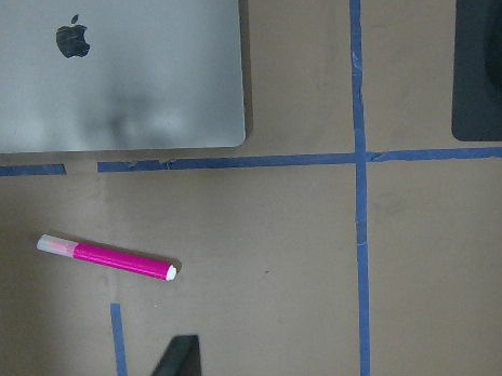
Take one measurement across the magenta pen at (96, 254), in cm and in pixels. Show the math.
Actual size: about 13.8 cm
Opposite edges: (39, 240), (175, 273)
Apparent size = sqrt((175 - 39)^2 + (273 - 240)^2) = 140 px
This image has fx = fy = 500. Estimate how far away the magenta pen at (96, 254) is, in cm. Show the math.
Distance = focal length * actual size / apparent size = 500 * 13.8 / 140 = 49.3 cm
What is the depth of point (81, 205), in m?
0.487
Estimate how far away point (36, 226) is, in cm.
49.1
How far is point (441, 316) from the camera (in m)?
0.495
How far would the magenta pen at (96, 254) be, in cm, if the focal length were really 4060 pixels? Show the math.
Distance = focal length * actual size / apparent size = 4060 * 13.8 / 140 = 400.2 cm
